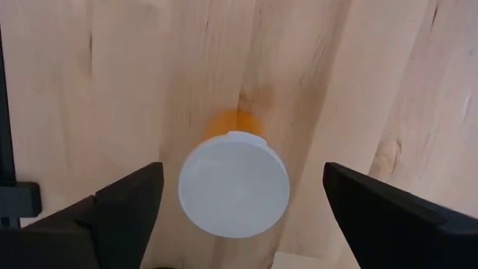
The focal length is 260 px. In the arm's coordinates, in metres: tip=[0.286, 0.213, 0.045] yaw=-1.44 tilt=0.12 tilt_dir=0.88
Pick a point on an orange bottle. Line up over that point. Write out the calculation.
Orange bottle: at (234, 182)
Where the gripper would land: (247, 171)
Error right in the image ≈ -0.005 m
Error up in the image ≈ 0.000 m
Image right, in the arm's axes = (cos(yaw), sin(yaw)) = (cos(-1.44), sin(-1.44)) = (0.130, -0.991)
Image up, in the arm's axes = (-sin(yaw), cos(yaw)) = (0.991, 0.130)
Move = error right · image right + error up · image up = -0.005 · (0.130, -0.991) + 0.000 · (0.991, 0.130) = (-0.001, 0.005) m
Goal = tip + move = (0.286, 0.213) + (-0.001, 0.005) = (0.285, 0.218) m
Length of the move = √((-0.001)² + 0.005²) = 0.005 m
Lined up before moving (within 0.02 m)? 0.005 < 0.02, so yes
